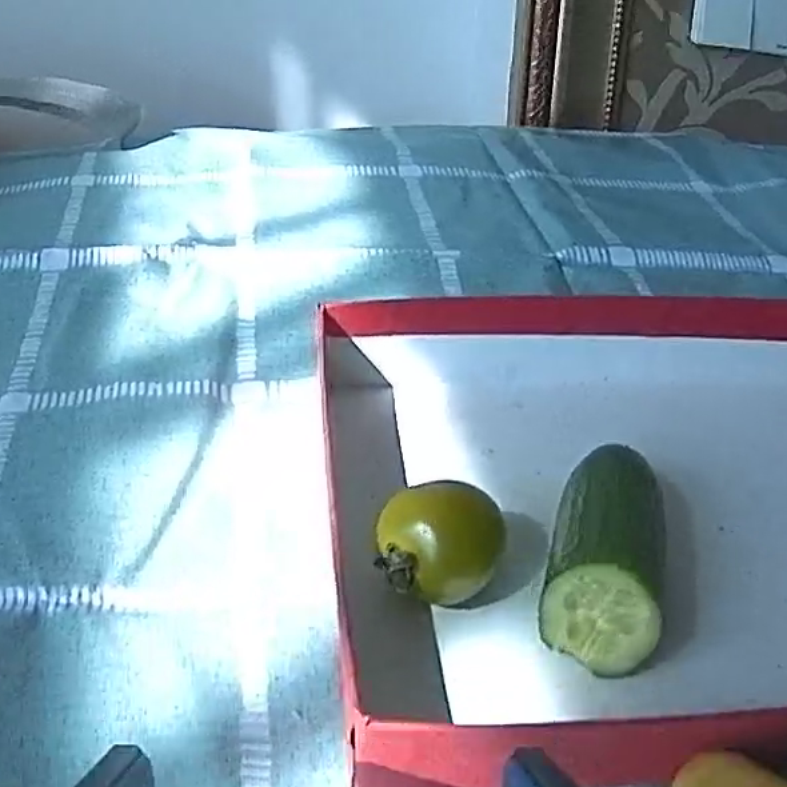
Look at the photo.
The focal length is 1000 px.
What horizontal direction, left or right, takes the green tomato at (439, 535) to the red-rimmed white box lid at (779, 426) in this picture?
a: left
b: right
b
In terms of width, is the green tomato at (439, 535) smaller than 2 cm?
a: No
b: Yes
a
